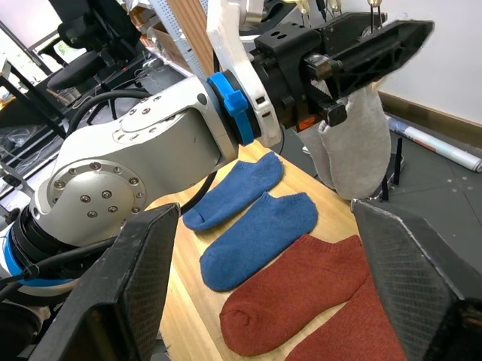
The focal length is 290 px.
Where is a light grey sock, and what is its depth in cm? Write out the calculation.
Location: (357, 144)
Edge pixels: (327, 153), (389, 135)
Size in the image = √((389 − 327)² + (153 − 135)²) = 65 px
True size ≈ 7.0 cm
Distance = focal length × true size / size in the image = 290 × 7.0 / 65 = 31.2 cm
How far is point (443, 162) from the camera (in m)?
0.997
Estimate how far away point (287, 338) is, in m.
0.302
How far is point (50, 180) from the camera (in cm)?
16.6
